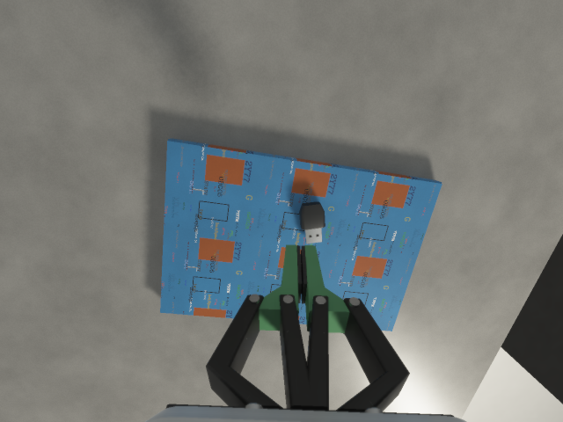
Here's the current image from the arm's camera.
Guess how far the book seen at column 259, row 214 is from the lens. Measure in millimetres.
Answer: 199 mm
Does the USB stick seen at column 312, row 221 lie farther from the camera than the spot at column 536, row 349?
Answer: no
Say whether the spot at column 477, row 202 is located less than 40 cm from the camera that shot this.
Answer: yes
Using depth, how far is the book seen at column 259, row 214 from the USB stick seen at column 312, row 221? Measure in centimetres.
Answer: 3.9 cm
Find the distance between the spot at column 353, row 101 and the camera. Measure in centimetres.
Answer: 19.0 cm
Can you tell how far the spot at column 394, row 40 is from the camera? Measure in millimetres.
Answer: 181 mm
